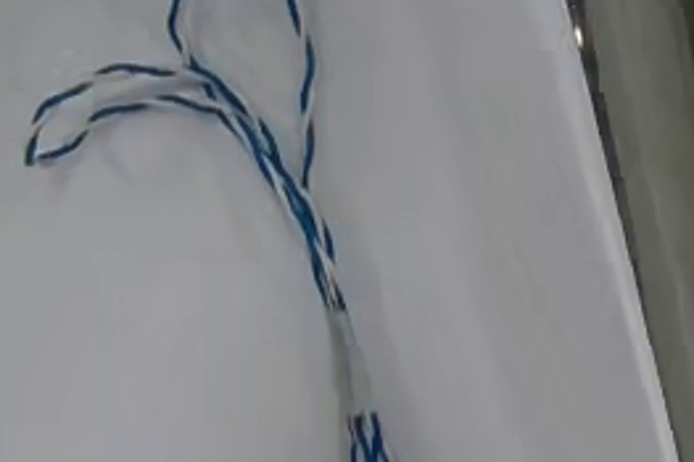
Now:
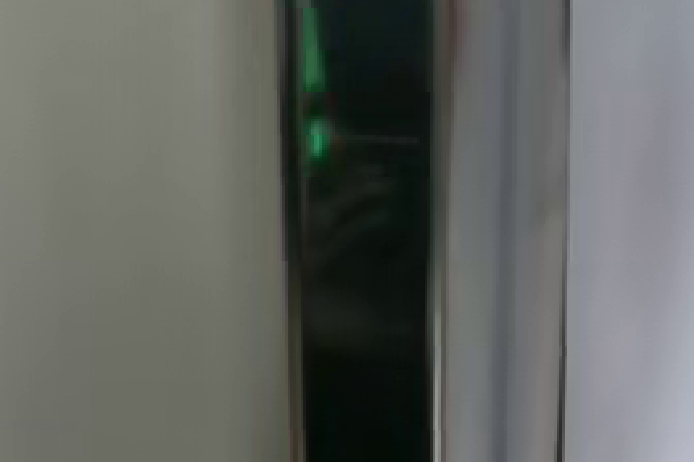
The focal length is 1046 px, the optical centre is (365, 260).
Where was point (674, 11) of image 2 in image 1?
out of view
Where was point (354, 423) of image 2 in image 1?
out of view
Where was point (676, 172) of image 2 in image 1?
out of view
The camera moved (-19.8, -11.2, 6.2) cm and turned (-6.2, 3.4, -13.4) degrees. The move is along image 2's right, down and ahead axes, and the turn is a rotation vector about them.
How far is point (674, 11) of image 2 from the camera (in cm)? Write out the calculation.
Same point in image 1: out of view, so can't triangulate
Estimated depth ≈ 9.7 cm
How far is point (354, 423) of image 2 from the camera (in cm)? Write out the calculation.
Same point in image 1: out of view, so can't triangulate
Estimated depth ≈ 8.0 cm
